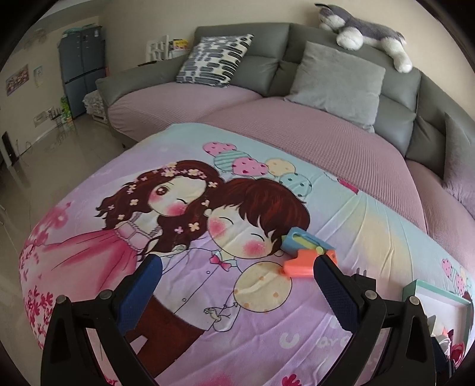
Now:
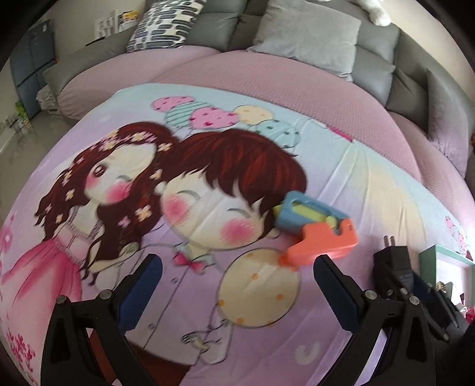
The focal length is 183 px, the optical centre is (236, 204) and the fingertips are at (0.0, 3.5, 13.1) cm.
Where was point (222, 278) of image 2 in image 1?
[239, 276]
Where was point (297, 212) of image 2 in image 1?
[296, 241]
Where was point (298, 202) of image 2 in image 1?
[298, 235]
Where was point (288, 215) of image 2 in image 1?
[290, 242]
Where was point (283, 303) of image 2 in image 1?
[277, 300]
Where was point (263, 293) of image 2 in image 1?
[265, 290]
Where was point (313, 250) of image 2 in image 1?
[301, 266]
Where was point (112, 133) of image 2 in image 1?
[171, 164]
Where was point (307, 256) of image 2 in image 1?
[297, 271]
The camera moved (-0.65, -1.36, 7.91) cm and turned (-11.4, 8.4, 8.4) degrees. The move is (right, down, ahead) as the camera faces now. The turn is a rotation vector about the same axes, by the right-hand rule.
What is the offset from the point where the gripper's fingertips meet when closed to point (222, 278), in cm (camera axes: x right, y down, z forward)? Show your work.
In image 1: (239, 276)
Lens distortion: small
With the camera's turn undone = (239, 276) rotated by (11.4, -8.4, -8.4) degrees = (220, 238)
Disparity in y = 238 - 278 = -40 px
Pixels from centre = 238 - 204 = 34 px
Depth = (focal length * move down - pixels from centre * move ahead) / disparity = (183 * (-1.36) - 34 * 7.91) / (-40) = (-248.88 - 268.94) / (-40) = -517.82 / (-40) = 12.9 cm
Right of the camera ~ -1.1 cm
Down from the camera ~ 5.5 cm
From the fingertips = (right, down, depth) - fingertips = (-1.1, 5.5, 12.9) - (0.0, 3.5, 13.1) = (-1.1, 2.0, -0.2) cm
Between the fingers? no
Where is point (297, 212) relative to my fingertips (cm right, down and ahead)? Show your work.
In image 1: (296, 241)
Lens distortion: small
With the camera's turn undone = (296, 241) rotated by (11.4, -8.4, -8.4) degrees = (269, 197)
Disparity in x = 269 - 297 = -28 px
Pixels from centre = 269 - 236 = 33 px
Depth = (focal length * move right - pixels from centre * move ahead) / disparity = (183 * (-0.65) - 33 * 7.91) / (-28) = (-118.95 - 261.03) / (-28) = -379.98 / (-28) = 13.6 cm
Right of the camera ~ 4.7 cm
Down from the camera ~ 0.6 cm
From the fingertips = (right, down, depth) - fingertips = (4.7, 0.6, 13.6) - (0.0, 3.5, 13.1) = (4.7, -2.9, 0.5) cm
Between the fingers? no
